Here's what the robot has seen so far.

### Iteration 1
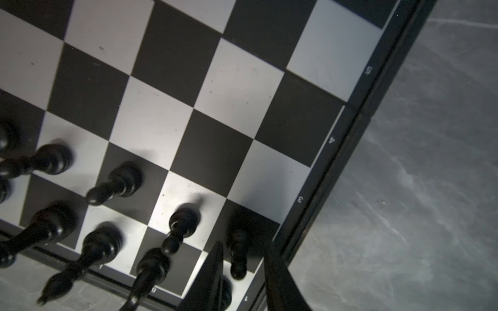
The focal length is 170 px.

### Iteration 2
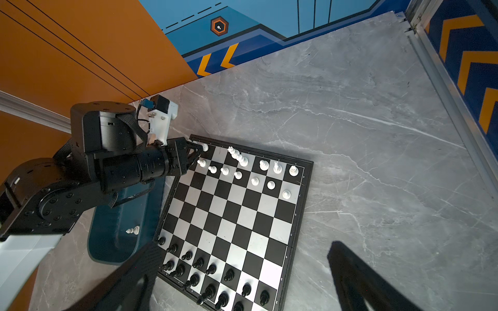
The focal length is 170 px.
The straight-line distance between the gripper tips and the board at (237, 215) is 29 centimetres.
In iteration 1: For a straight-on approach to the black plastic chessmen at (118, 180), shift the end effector 7 centimetres left and 3 centimetres up.
